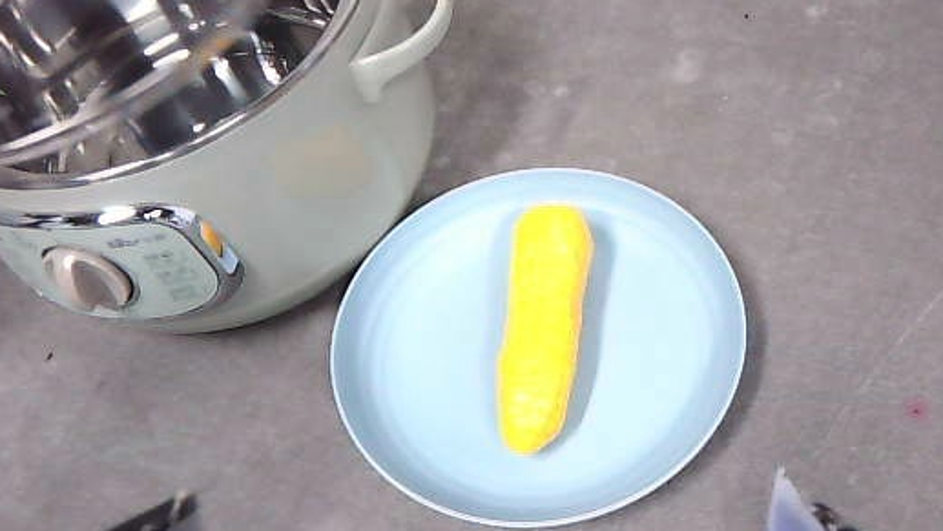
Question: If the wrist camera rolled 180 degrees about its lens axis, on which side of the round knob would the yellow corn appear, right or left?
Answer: Left

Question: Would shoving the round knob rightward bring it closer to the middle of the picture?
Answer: Yes

